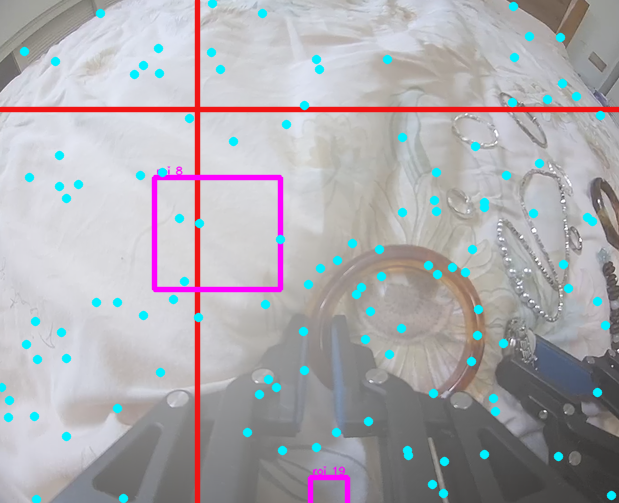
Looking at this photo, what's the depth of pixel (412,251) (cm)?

Estimated at 10.8 cm.

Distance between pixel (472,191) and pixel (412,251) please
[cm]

About 7.0 cm apart.

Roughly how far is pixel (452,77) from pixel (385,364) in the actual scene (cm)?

Approximately 22.6 cm.

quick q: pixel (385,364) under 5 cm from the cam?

Nope.

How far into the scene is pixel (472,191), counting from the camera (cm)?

Depth: 13.9 cm.

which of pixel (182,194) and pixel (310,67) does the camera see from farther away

Pixel (310,67) is the more distant one.

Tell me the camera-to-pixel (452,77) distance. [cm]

About 17.6 cm.

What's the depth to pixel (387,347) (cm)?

It's 10.1 cm away.

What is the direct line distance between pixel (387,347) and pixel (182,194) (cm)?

Around 9.5 cm.

